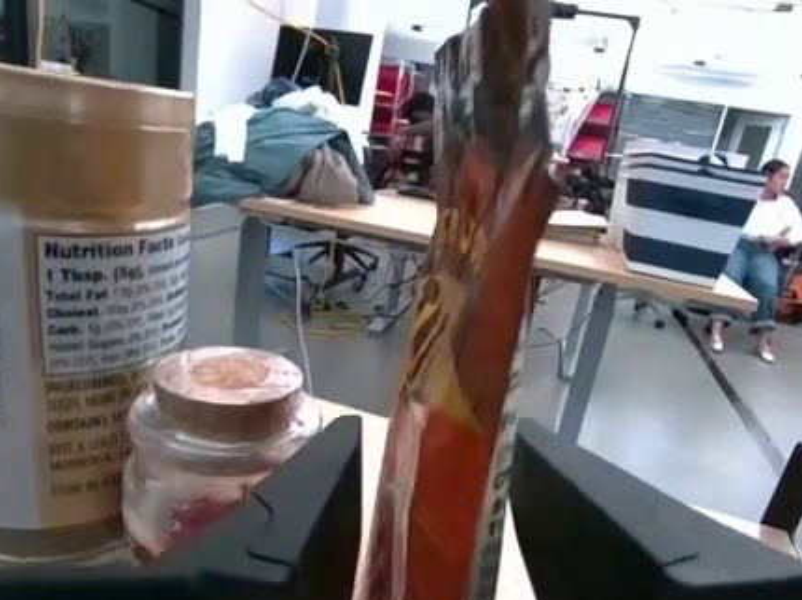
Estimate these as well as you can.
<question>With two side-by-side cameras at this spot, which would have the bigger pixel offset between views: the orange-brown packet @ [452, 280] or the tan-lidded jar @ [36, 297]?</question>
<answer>The orange-brown packet</answer>
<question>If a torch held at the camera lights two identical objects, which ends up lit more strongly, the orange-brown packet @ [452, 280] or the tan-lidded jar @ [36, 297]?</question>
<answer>The orange-brown packet</answer>
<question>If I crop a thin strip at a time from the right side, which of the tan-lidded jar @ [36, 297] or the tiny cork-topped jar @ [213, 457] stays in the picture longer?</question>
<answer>The tan-lidded jar</answer>
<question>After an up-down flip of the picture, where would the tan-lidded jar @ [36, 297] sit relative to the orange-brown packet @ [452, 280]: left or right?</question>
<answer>Left</answer>
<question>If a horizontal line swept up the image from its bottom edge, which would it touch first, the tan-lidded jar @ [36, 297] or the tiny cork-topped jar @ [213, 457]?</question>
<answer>The tiny cork-topped jar</answer>
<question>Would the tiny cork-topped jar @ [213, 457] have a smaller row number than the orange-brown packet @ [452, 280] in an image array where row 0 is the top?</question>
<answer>No</answer>
